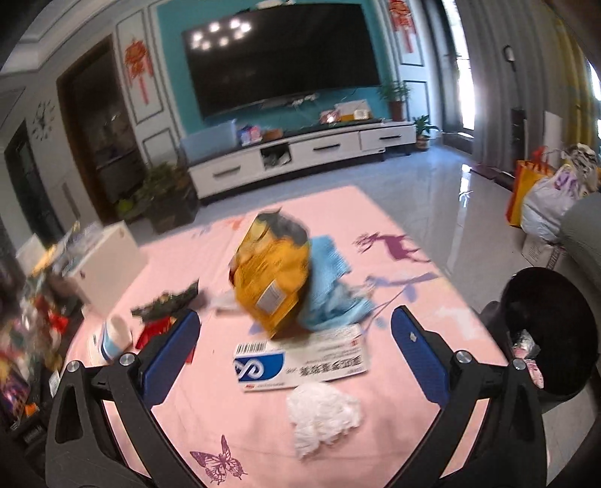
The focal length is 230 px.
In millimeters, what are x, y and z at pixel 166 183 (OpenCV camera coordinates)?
(-1161, -539, 1777)

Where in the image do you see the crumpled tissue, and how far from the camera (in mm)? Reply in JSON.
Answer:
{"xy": [323, 413], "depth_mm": 153}

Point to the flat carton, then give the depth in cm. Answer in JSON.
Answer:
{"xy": [300, 360], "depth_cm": 20.6}

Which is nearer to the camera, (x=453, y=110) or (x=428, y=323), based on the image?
(x=428, y=323)

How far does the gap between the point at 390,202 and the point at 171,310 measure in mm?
1309

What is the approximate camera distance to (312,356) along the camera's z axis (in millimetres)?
206

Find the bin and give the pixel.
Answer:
[551,330]

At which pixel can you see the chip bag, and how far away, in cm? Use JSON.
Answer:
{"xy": [272, 274], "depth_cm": 18.8}

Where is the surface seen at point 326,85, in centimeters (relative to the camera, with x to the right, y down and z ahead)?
(26.4, -143.2, 172.0)

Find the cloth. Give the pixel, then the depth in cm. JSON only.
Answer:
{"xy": [331, 293], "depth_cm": 23.4}

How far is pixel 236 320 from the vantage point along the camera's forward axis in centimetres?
29.8

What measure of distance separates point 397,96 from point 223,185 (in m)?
1.908

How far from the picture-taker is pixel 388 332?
237 mm

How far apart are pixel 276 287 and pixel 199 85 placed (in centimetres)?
211.8

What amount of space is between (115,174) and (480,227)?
13.266 feet

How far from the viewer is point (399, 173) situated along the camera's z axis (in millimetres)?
1657

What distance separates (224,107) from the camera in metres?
1.687

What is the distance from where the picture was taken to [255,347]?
224mm

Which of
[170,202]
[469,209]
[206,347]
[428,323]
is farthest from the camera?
[170,202]

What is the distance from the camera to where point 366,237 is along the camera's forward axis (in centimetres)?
39.1

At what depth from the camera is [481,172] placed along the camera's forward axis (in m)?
1.429

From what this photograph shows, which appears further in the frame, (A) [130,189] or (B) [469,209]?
(A) [130,189]
